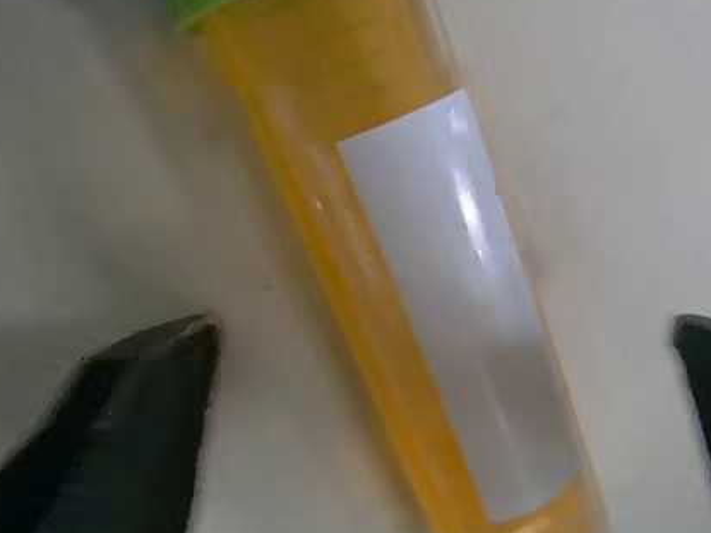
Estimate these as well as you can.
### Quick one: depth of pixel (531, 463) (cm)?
About 10.0 centimetres.

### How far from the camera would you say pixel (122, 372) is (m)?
I'd say 0.075 metres.

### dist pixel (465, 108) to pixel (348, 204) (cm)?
Best guess: 2.1 centimetres.

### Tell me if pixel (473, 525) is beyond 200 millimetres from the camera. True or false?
false

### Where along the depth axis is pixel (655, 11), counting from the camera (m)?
0.118 metres, roughly.

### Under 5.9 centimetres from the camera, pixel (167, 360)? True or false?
false

